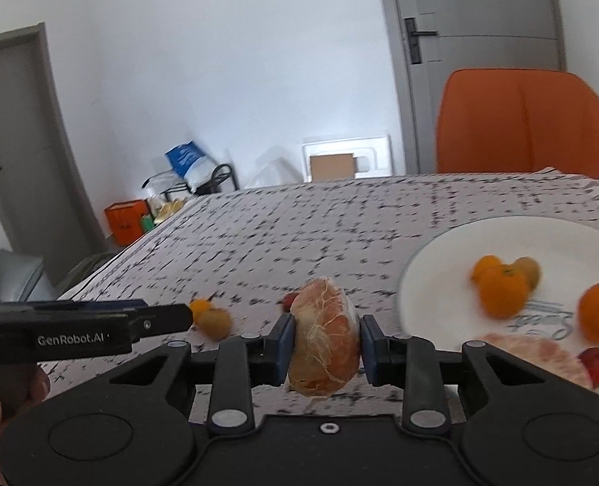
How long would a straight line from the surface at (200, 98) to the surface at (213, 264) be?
distance from the surface at (200, 98) to the surface at (213, 264) is roughly 1794 millimetres
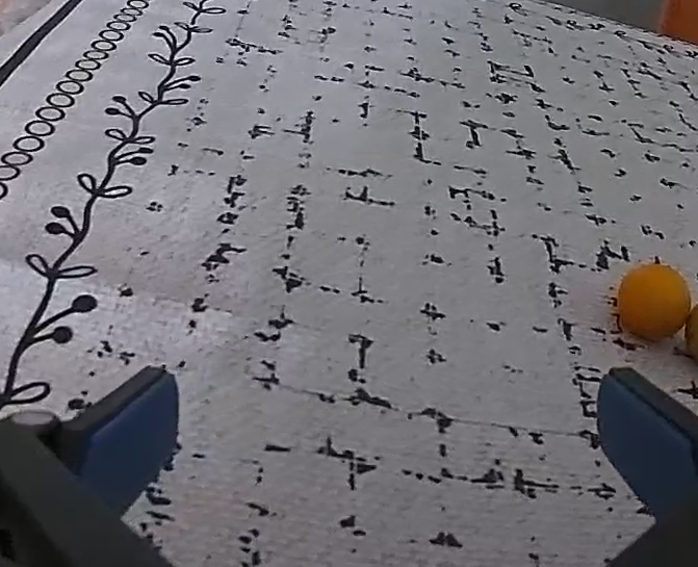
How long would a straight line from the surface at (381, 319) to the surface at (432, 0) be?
distance from the surface at (381, 319) to the surface at (432, 0) is roughly 297 millimetres
